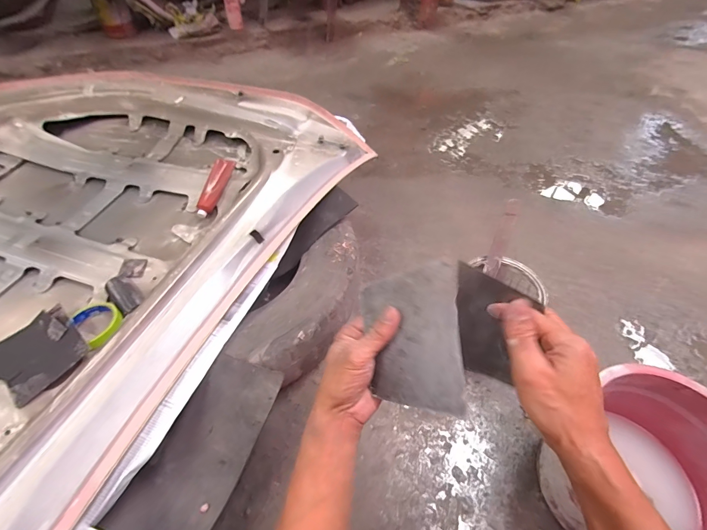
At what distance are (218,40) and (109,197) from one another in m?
1.71

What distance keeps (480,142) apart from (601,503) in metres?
1.44

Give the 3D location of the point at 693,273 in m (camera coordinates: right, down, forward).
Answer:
(1.011, 0.026, 1.024)

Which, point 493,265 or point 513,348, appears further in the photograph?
point 493,265

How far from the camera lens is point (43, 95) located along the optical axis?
3.244 ft

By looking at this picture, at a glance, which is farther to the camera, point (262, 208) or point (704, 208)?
point (704, 208)

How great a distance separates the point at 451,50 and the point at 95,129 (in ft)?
6.85

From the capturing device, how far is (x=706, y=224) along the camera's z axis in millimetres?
1181

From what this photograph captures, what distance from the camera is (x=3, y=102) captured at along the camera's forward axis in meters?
0.98

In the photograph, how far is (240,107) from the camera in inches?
40.92

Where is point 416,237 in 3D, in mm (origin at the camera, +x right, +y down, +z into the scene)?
(196, -86, 1070)

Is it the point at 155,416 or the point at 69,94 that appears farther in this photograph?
the point at 69,94

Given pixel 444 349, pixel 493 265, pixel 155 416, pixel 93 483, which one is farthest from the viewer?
pixel 493 265

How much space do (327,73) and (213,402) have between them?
185.2 centimetres

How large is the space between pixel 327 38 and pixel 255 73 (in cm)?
66.7

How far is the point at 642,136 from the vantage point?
5.148 feet

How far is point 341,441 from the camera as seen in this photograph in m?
0.34

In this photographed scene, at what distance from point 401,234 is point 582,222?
601 millimetres

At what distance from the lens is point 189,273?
0.64 meters

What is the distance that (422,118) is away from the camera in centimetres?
163.1

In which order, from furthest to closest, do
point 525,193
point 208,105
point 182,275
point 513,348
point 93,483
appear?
1. point 525,193
2. point 208,105
3. point 182,275
4. point 93,483
5. point 513,348

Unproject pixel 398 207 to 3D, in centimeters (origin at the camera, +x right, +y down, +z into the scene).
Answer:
(15.1, -19.5, 116.5)

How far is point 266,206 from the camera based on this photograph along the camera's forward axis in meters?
0.77
